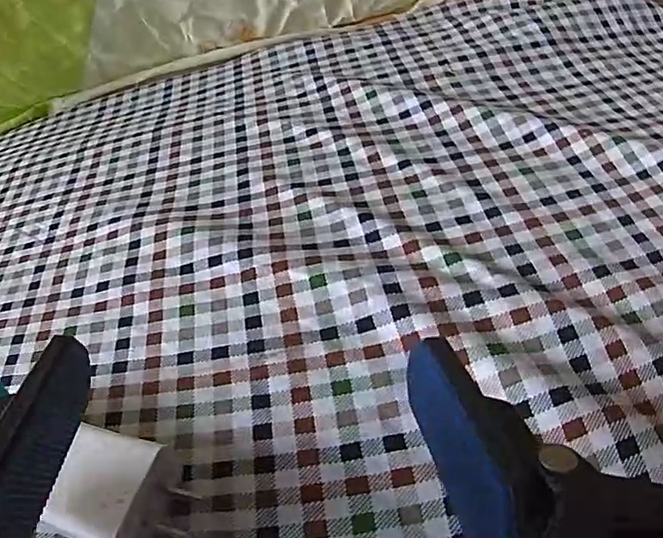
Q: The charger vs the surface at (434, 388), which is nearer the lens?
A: The surface at (434, 388).
